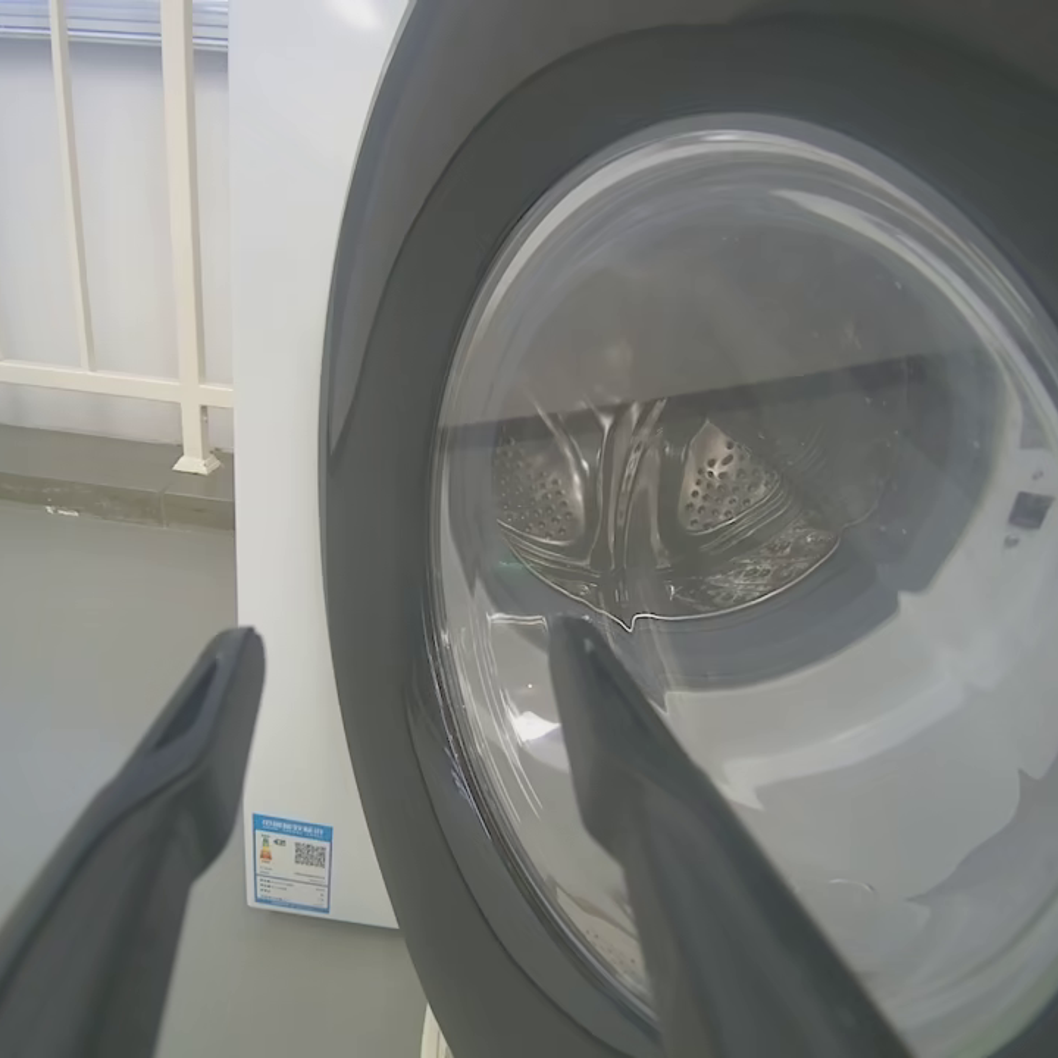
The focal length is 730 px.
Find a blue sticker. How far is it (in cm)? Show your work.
Pixel: (293, 857)
Endpoints: (253, 861), (330, 867)
Size in pixels = √((330 - 253)² + (867 - 861)²) = 77 px
Actual size ≈ 6.3 cm
Distance = focal length · actual size / size in pixels = 730 · 6.3 / 77 = 59.7 cm
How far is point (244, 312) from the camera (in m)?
0.404
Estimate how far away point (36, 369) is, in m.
1.240
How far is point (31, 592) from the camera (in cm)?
104.3
